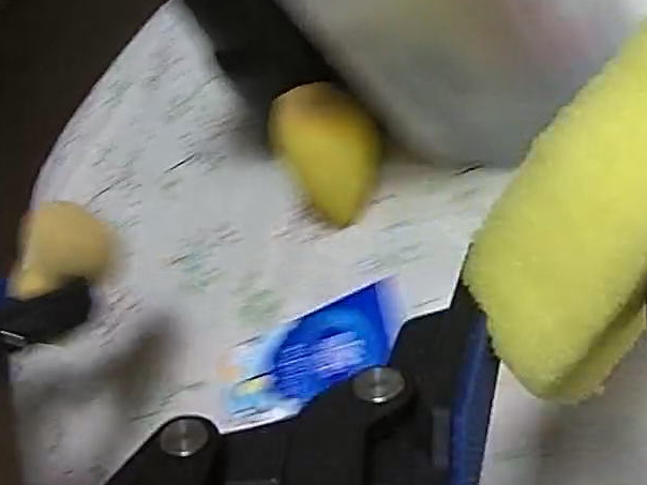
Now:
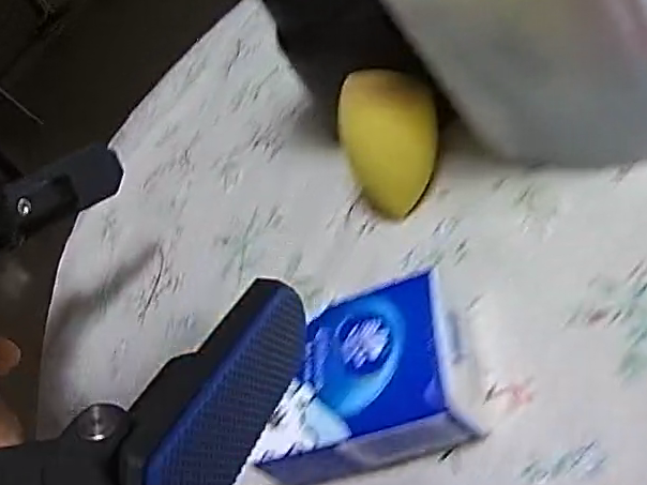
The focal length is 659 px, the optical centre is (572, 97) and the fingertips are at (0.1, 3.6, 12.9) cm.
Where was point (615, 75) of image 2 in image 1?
[537, 85]
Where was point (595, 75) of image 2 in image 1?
[519, 86]
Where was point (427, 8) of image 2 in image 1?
[357, 33]
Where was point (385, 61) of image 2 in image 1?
[317, 75]
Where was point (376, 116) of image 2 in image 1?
[315, 130]
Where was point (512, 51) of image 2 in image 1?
[440, 69]
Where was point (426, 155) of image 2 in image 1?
[367, 164]
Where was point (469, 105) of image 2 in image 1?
[404, 118]
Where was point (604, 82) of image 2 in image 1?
[528, 92]
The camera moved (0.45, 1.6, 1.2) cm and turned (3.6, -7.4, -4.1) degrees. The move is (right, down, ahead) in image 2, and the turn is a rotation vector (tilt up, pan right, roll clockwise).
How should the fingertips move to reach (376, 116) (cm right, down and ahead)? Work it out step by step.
Match in image 1: (315, 130)
Lens distortion: noticeable, but triangulation still works here
Corrected for the turn = (315, 130) rotated by (-3.6, 7.4, 4.1) degrees = (405, 155)
Disparity in y = 155 - 116 = 39 px
Pixels from centre = 155 - 97 = 58 px
Depth = (focal length · move down - pixels from centre · move ahead) / disparity = (659 · 1.6 - 58 · 1.2) / 39 = (1054.4 - 69.6) / 39 = 984.8 / 39 = 25.3 cm
Right of the camera ≈ -7.8 cm
Down from the camera ≈ 0.7 cm
From the fingertips = (right, down, depth) - fingertips = (-7.8, 0.7, 25.3) - (0.1, 3.6, 12.9) = (-7.9, -2.9, 12.4) cm
Would closing now pinch that exact spot? no
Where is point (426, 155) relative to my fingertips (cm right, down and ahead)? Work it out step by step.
Match in image 1: (367, 164)
Lens distortion: small
Corrected for the turn = (367, 164) rotated by (-3.6, 7.4, 4.1) degrees = (450, 192)
Disparity in y = 192 - 155 = 37 px
Pixels from centre = 192 - 97 = 95 px
Depth = (focal length · move down - pixels from centre · move ahead) / disparity = (659 · 1.6 - 95 · 1.2) / 37 = (1054.4 - 114) / 37 = 940.4 / 37 = 25.4 cm
Right of the camera = (x - centre x) · depth / focal length = (426 - 572) · 25.4 / 659 = -5.6 cm
Down from the camera = (y - centre y) · depth / focal length = (155 - 97) · 25.4 / 659 = 2.2 cm
From the fingertips = (right, down, depth) - fingertips = (-5.6, 2.2, 25.4) - (0.1, 3.6, 12.9) = (-5.7, -1.4, 12.5) cm
Would closing now pinch that exact spot? no
